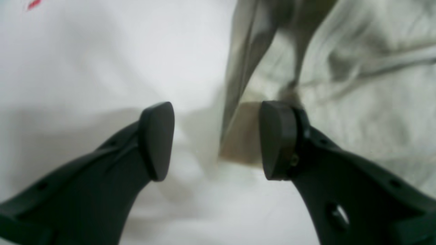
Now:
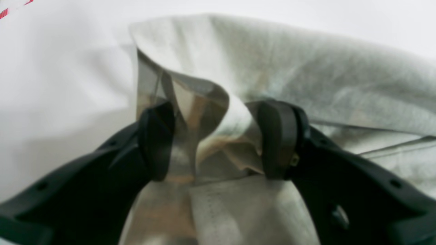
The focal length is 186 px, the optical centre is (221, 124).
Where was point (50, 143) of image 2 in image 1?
[87, 120]
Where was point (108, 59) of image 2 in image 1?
[129, 47]
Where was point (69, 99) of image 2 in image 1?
[100, 82]
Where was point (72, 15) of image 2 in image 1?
[97, 11]
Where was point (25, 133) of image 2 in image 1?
[67, 113]
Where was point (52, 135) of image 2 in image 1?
[88, 113]
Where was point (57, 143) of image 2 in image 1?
[92, 120]
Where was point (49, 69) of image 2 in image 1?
[83, 59]
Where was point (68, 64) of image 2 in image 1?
[97, 53]
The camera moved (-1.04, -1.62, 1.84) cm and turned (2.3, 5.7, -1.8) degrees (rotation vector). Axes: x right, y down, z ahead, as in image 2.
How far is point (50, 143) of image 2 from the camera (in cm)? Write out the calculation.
In image 1: (87, 120)
Lens distortion: small
With the camera's turn undone = (87, 120) rotated by (-2.3, -5.7, 1.8) degrees = (57, 123)
Parallax in y = 123 - 143 = -20 px
Pixels from centre = 123 - 124 = -1 px
Depth = (focal length · move down - pixels from centre · move ahead) / parallax = (186 · (-1.62) - (-1) · 1.84) / (-20) = (-301.32 - (-1.84)) / (-20) = -299.48 / (-20) = 15.0 cm
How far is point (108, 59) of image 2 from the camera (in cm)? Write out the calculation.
In image 1: (129, 47)
Lens distortion: small
With the camera's turn undone = (129, 47) rotated by (-2.3, -5.7, 1.8) degrees = (109, 48)
Parallax in y = 48 - 59 = -11 px
Pixels from centre = 48 - 124 = -76 px
Depth = (focal length · move down - pixels from centre · move ahead) / parallax = (186 · (-1.62) - (-76) · 1.84) / (-11) = (-301.32 - (-139.84)) / (-11) = -161.48 / (-11) = 14.7 cm
